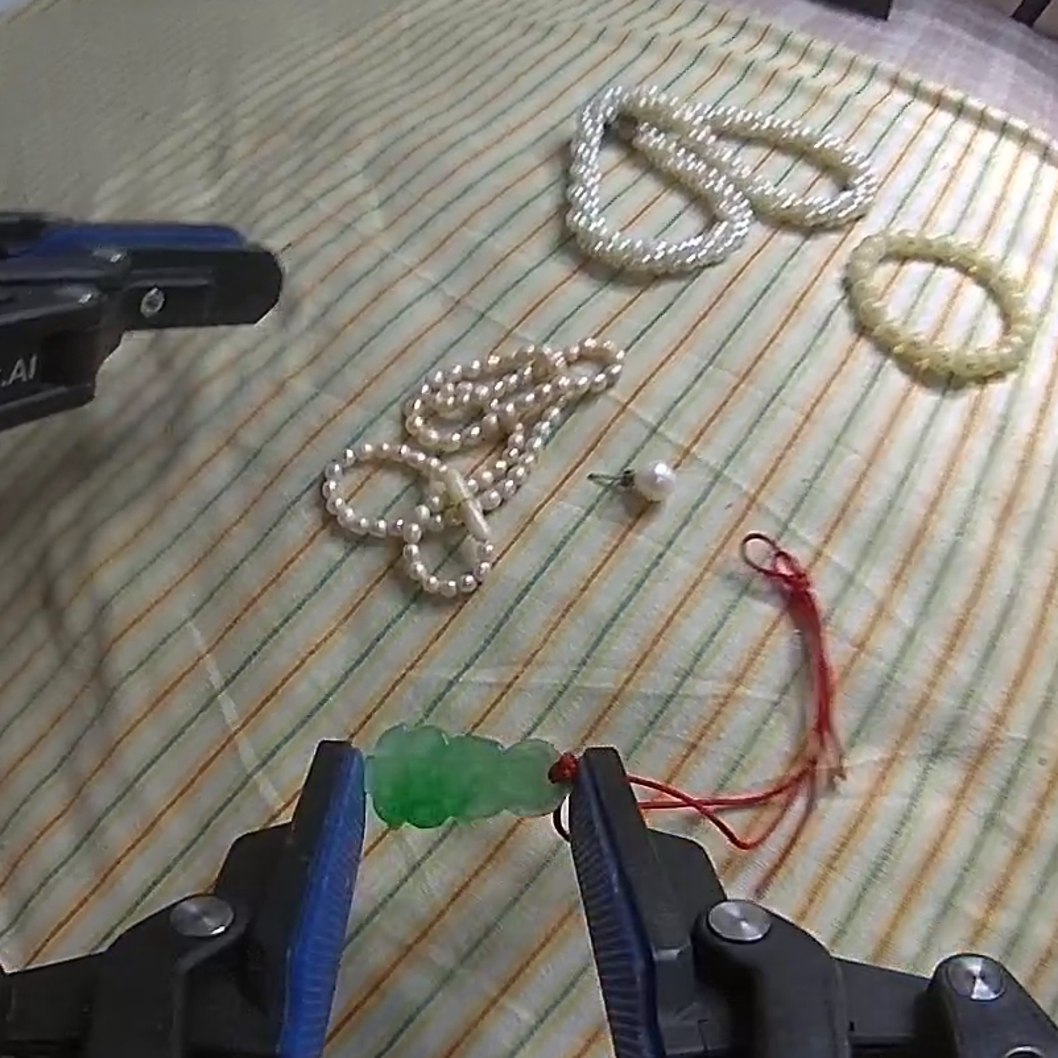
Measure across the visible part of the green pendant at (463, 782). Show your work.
Actual size ≈ 1.4 cm
Opposite edges: (461, 735), (465, 820)
Size in pixels = √((465 − 461)² + (820 − 735)²) = 85 px
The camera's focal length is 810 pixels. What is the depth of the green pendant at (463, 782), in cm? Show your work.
Distance from the camera = focal length × actual size / size in pixels = 810 × 1.4 / 85 = 13.3 cm
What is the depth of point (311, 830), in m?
0.098
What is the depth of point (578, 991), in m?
0.133
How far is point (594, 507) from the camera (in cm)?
17.7
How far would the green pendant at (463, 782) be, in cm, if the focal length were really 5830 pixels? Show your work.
Distance from the camera = focal length × actual size / size in pixels = 5830 × 1.4 / 85 = 96.0 cm
